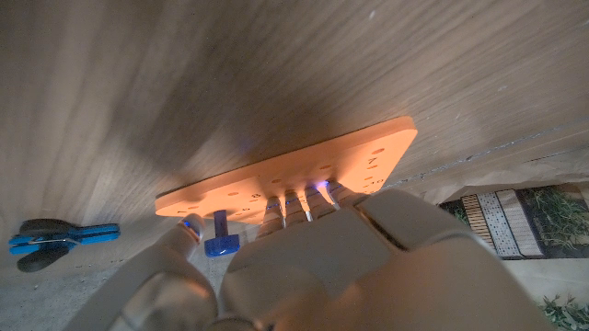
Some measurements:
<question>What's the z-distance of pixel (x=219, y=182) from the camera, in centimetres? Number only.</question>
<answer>10.3</answer>
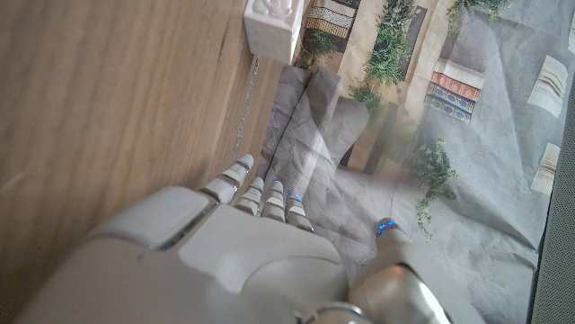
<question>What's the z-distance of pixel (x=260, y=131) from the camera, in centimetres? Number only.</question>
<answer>44.1</answer>
